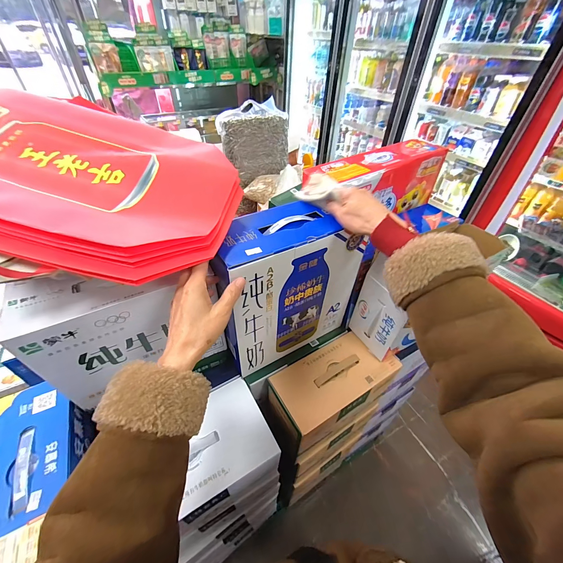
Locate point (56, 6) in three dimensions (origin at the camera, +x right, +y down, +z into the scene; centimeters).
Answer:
(-140.1, -171.2, 167.3)

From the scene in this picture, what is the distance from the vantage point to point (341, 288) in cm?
55.8

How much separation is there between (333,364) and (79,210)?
517 millimetres

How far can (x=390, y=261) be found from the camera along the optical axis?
0.34m

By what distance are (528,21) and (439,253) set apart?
57.73 inches

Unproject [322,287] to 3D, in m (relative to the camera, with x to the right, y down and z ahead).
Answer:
(0.077, 0.012, 0.504)

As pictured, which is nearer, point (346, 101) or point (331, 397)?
point (331, 397)

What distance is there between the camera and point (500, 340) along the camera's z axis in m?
0.26

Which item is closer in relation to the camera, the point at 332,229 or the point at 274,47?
the point at 332,229

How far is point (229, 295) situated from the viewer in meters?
0.34

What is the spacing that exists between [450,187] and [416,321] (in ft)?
5.01

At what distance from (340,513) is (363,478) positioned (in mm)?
160

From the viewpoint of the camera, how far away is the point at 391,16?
1.45m

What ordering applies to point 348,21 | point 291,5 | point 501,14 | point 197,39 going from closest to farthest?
point 501,14 < point 348,21 < point 291,5 < point 197,39

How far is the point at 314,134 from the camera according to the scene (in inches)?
89.01

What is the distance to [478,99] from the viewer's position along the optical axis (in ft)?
4.21

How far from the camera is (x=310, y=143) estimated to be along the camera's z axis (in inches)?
91.16

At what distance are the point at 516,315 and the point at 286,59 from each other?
241.9 centimetres

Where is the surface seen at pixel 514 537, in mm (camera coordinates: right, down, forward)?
(199, 219, 230)

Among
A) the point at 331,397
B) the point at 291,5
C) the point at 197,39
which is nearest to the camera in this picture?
the point at 331,397

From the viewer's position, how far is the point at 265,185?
1.00 m

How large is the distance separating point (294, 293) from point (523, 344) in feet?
0.98
